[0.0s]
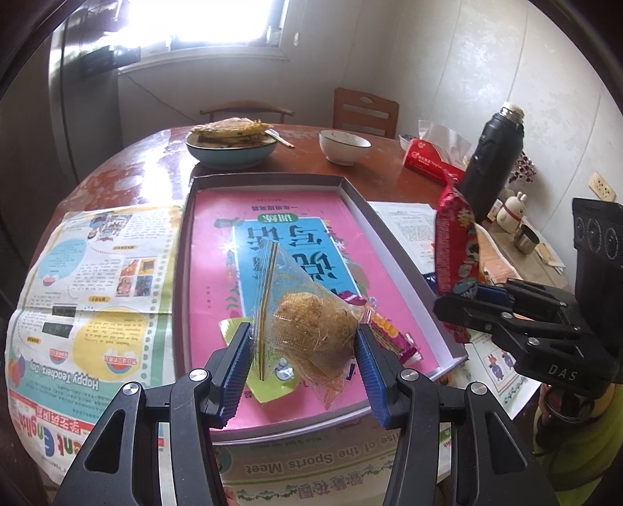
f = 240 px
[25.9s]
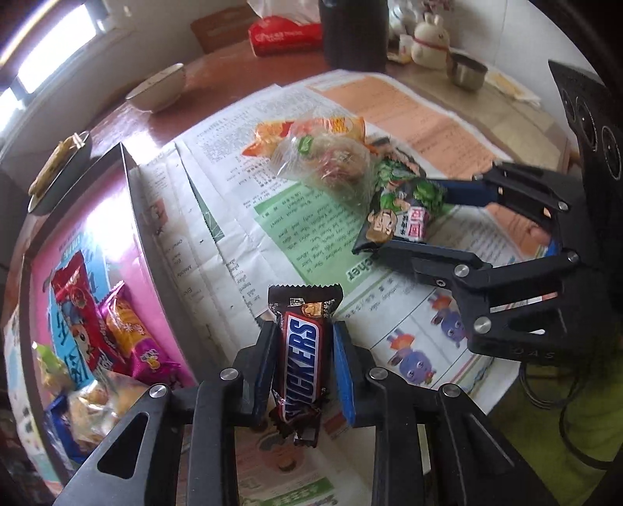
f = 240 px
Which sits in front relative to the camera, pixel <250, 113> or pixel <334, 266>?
pixel <334, 266>
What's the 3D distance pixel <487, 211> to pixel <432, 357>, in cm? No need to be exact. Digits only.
13
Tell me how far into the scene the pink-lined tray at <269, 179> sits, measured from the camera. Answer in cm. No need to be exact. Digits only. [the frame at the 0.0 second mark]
32
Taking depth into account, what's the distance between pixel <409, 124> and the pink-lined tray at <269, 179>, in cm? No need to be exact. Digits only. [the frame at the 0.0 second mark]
120
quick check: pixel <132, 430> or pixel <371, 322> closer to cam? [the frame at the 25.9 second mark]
pixel <132, 430>
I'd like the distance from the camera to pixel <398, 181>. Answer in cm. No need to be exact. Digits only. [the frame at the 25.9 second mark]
14
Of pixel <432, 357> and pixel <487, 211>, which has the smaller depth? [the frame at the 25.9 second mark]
pixel <432, 357>
